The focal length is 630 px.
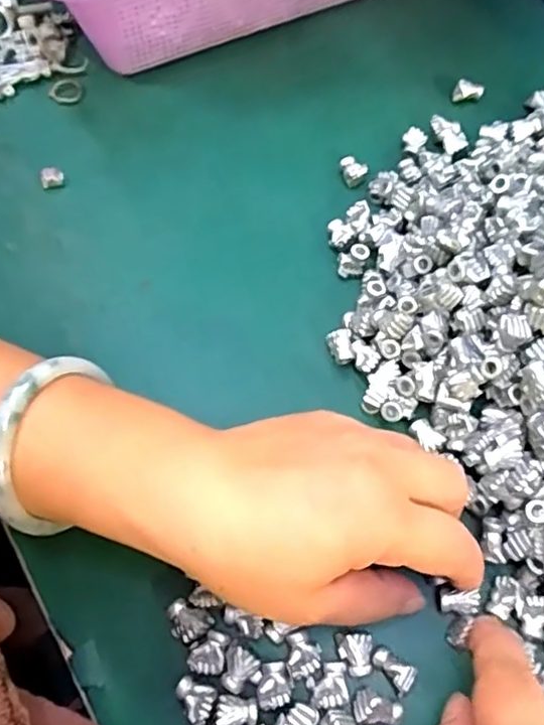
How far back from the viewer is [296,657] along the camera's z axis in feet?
0.81

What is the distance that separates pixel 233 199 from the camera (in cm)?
36.8

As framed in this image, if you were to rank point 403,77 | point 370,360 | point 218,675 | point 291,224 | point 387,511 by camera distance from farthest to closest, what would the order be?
1. point 403,77
2. point 291,224
3. point 370,360
4. point 218,675
5. point 387,511

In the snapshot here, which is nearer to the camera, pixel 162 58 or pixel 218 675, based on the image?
pixel 218 675

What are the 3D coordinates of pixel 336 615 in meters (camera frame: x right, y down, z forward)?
(0.024, 0.092, 0.226)

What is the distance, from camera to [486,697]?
0.20 meters

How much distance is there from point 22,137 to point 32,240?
77mm

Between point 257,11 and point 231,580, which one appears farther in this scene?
point 257,11

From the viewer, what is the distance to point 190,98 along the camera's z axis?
1.326 feet

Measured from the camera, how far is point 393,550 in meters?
0.21

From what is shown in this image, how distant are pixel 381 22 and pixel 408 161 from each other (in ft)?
0.44

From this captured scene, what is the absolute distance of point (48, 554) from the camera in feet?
0.90

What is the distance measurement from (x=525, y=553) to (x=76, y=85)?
37.4 cm

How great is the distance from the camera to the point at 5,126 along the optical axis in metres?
0.40

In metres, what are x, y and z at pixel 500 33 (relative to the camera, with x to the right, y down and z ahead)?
(0.155, -0.222, 0.423)

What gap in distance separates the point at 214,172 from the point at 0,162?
12.8cm

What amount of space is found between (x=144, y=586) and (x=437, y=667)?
127 millimetres

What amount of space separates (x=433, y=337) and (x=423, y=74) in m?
0.21

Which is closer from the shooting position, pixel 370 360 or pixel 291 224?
pixel 370 360

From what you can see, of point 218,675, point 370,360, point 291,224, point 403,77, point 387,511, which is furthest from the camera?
point 403,77

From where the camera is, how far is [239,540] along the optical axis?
20.5 cm

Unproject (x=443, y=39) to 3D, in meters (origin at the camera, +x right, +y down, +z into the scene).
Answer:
(0.115, -0.214, 0.418)

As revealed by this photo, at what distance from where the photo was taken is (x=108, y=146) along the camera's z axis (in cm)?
38.9
